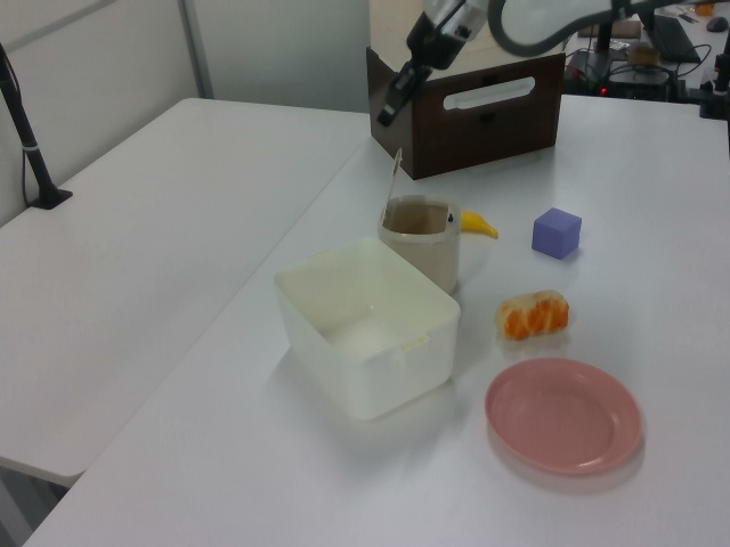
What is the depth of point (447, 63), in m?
0.996
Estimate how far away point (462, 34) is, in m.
0.947
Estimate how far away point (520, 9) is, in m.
0.816
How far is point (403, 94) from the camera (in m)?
0.996
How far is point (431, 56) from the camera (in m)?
0.979
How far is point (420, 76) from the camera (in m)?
1.018
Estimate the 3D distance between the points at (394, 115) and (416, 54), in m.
0.118
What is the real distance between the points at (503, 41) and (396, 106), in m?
0.226
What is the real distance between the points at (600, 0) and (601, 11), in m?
0.013
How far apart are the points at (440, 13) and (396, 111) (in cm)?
17.7
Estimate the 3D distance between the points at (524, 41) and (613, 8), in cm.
10.4
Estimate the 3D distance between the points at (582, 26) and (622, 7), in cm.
4.7
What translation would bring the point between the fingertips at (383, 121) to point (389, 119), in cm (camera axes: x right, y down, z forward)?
0.8, 0.0, -1.4
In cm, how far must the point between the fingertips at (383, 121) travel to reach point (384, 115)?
1.9
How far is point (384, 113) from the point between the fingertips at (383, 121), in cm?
2.4
